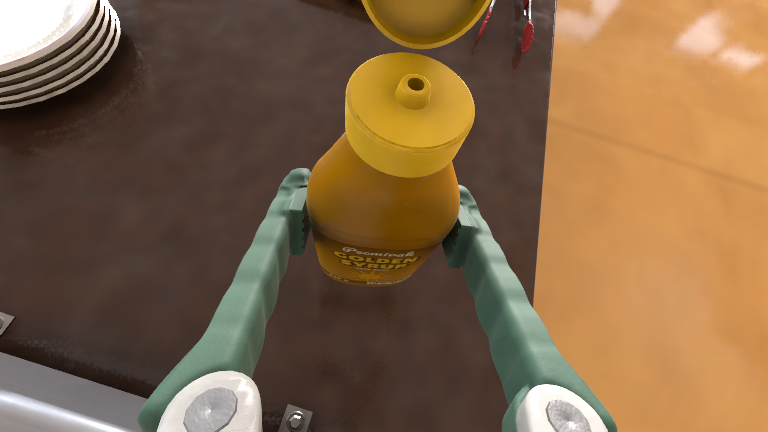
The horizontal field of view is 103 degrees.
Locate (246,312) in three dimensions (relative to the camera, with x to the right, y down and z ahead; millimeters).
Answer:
(-39, 27, 87)

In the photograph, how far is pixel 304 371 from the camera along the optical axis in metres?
0.249

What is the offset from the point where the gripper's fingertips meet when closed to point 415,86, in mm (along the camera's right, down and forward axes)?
(12, -30, -88)

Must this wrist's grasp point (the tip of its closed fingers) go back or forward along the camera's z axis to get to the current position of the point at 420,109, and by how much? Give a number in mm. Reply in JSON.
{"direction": "back", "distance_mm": 90}

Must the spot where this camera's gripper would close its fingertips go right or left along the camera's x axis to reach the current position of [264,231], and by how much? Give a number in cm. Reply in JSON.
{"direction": "left", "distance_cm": 4.3}

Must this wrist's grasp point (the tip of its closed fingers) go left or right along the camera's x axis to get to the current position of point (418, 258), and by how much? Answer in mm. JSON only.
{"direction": "right", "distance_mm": 21}

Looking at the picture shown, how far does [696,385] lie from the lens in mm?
1167

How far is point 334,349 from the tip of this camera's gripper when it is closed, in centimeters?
14.8

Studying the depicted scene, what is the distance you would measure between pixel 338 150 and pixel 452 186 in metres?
0.046

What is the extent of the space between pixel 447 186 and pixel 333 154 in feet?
0.146

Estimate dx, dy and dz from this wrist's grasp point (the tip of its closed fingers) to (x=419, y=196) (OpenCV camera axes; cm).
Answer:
(1.5, 0.0, -6.9)

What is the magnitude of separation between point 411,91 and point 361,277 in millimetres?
138

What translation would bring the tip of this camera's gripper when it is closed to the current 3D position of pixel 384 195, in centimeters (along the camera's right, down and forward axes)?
(0.3, 0.0, -7.1)

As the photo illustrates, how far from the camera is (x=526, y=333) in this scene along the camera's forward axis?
0.093 m

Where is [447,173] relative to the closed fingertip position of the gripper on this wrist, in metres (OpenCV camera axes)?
(0.026, -0.009, -0.064)

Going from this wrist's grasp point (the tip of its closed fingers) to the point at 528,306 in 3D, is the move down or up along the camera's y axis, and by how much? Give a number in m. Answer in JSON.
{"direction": "down", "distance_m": 0.037}

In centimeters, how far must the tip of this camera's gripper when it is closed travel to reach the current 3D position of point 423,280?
13.9

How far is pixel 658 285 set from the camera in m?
1.315

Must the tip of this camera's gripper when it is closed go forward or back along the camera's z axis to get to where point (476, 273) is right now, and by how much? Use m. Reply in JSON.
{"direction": "back", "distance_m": 0.046}

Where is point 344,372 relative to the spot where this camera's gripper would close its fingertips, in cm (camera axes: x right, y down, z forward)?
(-2.9, 13.4, 7.6)
